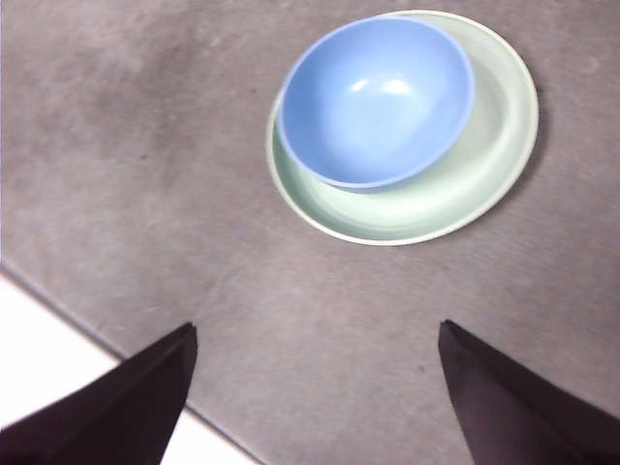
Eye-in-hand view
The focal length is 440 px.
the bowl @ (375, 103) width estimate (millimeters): 137
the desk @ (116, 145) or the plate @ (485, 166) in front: plate
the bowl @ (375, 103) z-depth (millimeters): 377
